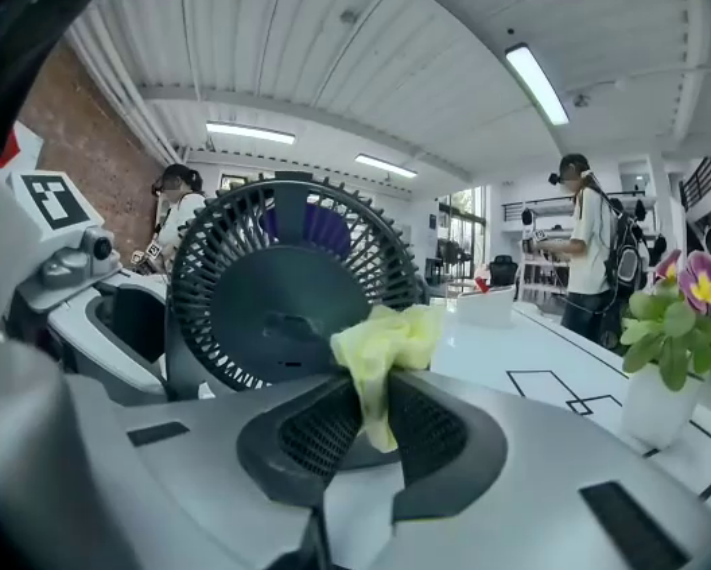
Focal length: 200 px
Prompt: So how far away from us is the table @ <548, 359> in this picture? Reply in plain English.
Response: Measured from the camera, the table @ <548, 359> is 0.7 feet away.

Prompt: Nearer to camera: point <331, 173>, or point <375, 162>? Reply in plain English.
Response: Looking at point <331, 173> and point <375, 162>, the camera sits closer to point <375, 162>.

Prompt: As seen in the photo, which lies farther from the camera: point <447, 399> or point <505, 262>? Reply in plain English.
Response: From the camera's viewpoint, the farther of point <447, 399> and point <505, 262> is point <505, 262>.

Prompt: Distance from the table @ <548, 359> to point <476, 147>? Reply in plain English.
Response: Going straight from point <476, 147> to the table @ <548, 359> covers 11.6 feet.

